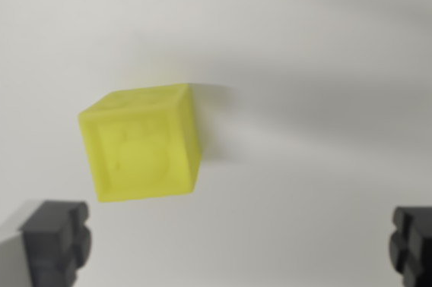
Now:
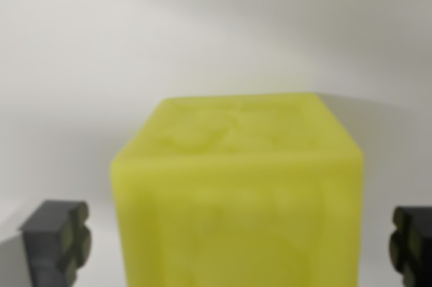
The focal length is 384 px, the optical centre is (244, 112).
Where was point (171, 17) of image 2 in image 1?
[108, 49]
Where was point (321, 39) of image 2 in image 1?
[184, 54]
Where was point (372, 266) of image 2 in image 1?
[234, 174]
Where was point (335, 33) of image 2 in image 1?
[190, 50]
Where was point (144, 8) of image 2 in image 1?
[94, 46]
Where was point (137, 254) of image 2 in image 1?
[91, 153]
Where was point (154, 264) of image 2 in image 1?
[99, 157]
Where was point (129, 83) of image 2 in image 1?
[90, 84]
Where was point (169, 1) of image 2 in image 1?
[106, 41]
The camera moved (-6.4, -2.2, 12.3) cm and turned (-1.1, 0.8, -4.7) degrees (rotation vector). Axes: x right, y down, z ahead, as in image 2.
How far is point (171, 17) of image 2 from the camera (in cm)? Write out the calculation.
Match in image 1: (108, 49)
Lens distortion: small
Without the rotation = (108, 49) rotated by (1.1, -0.8, 4.7) degrees = (107, 30)
Parallax in x = 107 − 171 = -64 px
Pixels from centre = 107 − 244 = -137 px
Depth = (focal length × move right − pixels from centre × move ahead) / parallax = (384 × (-6.4) − (-137) × 12.3) / (-64) = (-2457.6 − (-1685.1)) / (-64) = -772.5 / (-64) = 12.1 cm
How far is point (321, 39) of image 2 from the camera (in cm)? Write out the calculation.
Match in image 1: (184, 54)
Lens distortion: small
Without the rotation = (184, 54) rotated by (1.1, -0.8, 4.7) degrees = (184, 41)
Parallax in x = 184 − 321 = -137 px
Pixels from centre = 184 − 244 = -60 px
Depth = (focal length × move right − pixels from centre × move ahead) / parallax = (384 × (-6.4) − (-60) × 12.3) / (-137) = (-2457.6 − (-738)) / (-137) = -1719.6 / (-137) = 12.6 cm
